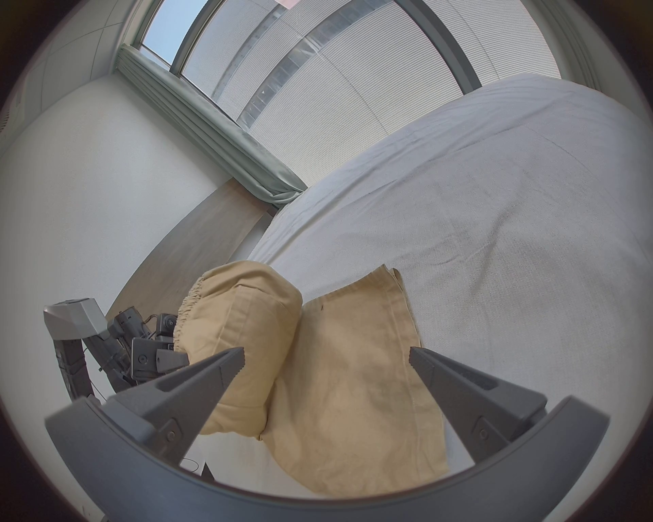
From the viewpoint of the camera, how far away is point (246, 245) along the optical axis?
1223mm

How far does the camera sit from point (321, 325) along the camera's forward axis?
0.275 m

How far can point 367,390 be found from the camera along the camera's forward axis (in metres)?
0.166

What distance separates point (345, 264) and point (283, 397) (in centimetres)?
25.6

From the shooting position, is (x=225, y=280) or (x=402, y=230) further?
(x=402, y=230)

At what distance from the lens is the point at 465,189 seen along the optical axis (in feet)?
0.774

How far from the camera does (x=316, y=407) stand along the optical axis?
188mm

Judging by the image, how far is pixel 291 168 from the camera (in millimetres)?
1255

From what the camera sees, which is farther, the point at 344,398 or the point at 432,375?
the point at 344,398

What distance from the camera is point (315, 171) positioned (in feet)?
4.075

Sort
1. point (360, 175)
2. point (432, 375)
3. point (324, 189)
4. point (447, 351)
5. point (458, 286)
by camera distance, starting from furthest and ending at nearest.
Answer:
point (324, 189) > point (360, 175) > point (458, 286) > point (447, 351) > point (432, 375)

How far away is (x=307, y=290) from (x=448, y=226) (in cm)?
29.0

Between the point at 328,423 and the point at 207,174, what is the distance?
5.147 feet

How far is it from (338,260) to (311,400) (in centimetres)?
26.1

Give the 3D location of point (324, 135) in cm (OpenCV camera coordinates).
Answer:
(-1.2, -85.8, 103.7)

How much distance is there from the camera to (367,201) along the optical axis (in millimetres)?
450

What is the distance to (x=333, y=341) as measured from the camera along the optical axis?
244mm

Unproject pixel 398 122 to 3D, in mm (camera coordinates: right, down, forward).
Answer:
(448, -866, 869)

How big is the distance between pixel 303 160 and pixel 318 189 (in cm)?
39.8

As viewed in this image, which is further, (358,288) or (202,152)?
(202,152)

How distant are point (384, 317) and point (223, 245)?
1.120 metres

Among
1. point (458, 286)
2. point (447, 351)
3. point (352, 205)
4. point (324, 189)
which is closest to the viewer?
point (447, 351)

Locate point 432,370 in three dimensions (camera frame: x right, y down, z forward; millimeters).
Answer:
(49, 50, 66)
